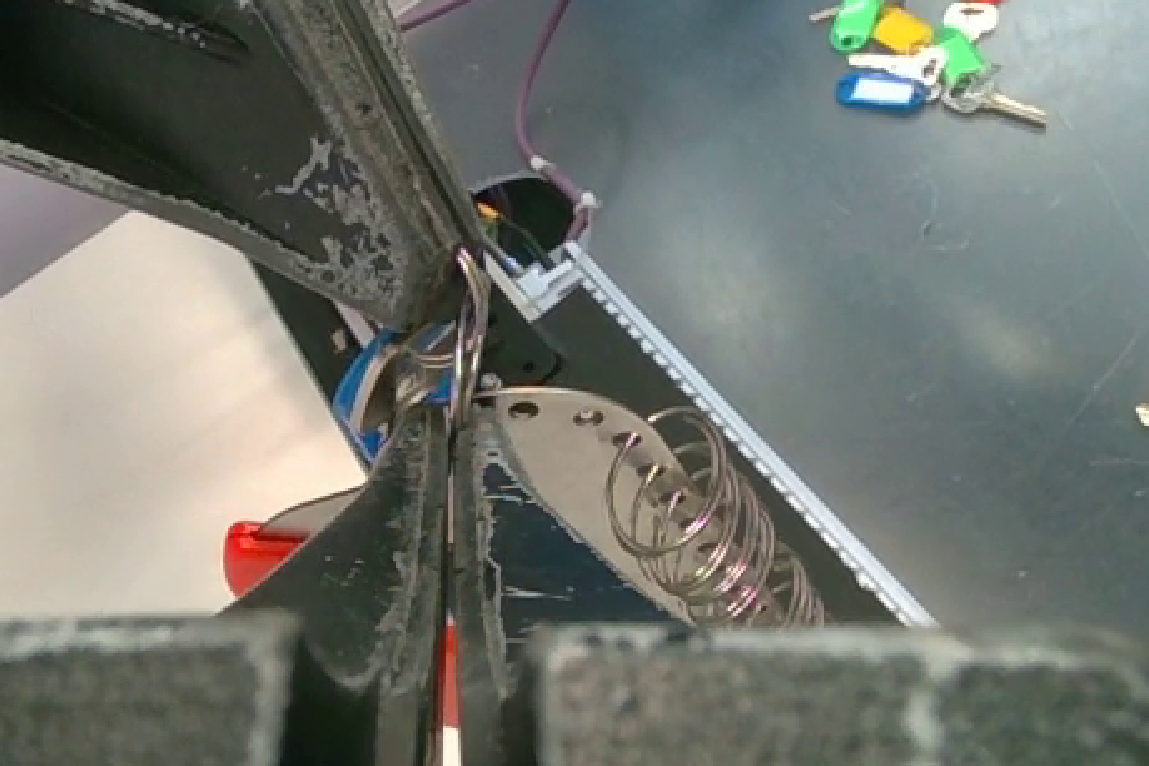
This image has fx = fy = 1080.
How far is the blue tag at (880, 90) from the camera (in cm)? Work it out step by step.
Actual size ≈ 4.5 cm
Opposite edges: (837, 86), (924, 96)
Size in pixels = √((924 − 837)² + (96 − 86)²) = 88 px
Distance from the camera = focal length × actual size ÷ size in pixels = 1080 × 4.5 ÷ 88 = 55.2 cm
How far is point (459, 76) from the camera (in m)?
0.725
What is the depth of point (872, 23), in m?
0.608
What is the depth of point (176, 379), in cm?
65.5
